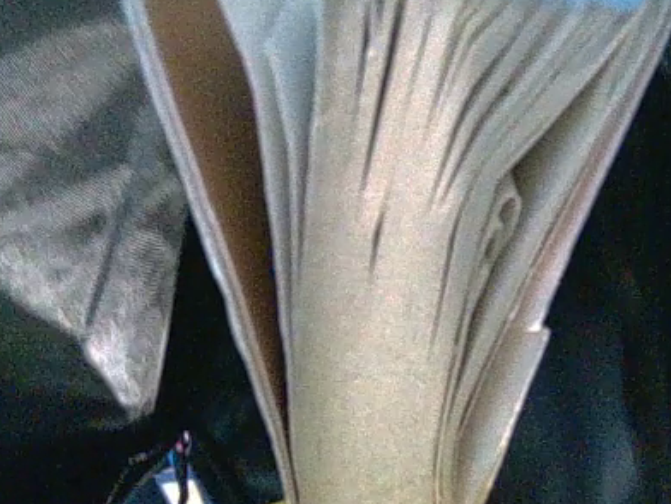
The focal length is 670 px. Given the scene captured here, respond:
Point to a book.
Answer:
[392,201]

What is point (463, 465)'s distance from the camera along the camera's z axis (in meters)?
0.07

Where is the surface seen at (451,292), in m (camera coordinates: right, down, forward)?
(0.010, 0.004, 0.059)

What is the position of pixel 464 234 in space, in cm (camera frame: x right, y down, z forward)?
(1.1, -0.2, 5.8)

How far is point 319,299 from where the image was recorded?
5.7cm

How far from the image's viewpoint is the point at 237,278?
59 millimetres

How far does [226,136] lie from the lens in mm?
61

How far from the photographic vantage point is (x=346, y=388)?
59mm

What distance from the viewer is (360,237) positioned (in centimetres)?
5.6

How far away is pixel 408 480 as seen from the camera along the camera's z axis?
62 mm

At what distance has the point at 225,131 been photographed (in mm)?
61
